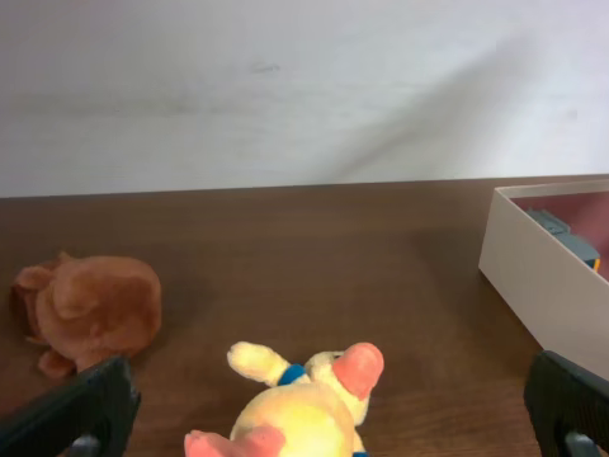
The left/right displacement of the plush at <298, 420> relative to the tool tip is 0.02m to the left.
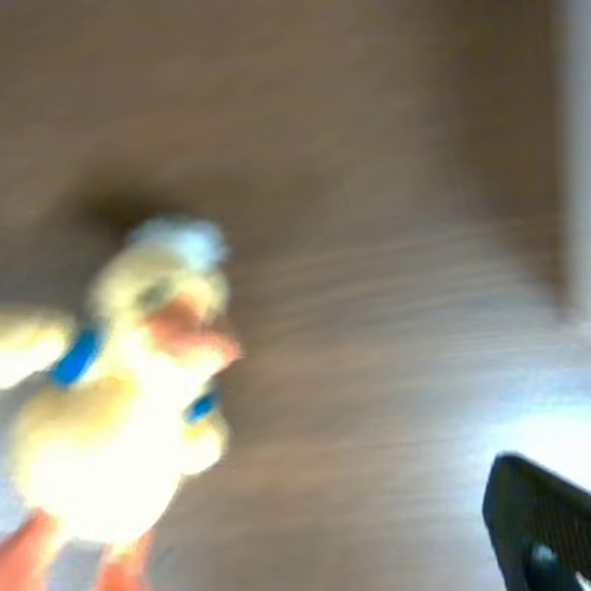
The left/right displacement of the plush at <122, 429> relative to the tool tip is 0.04m to the left.
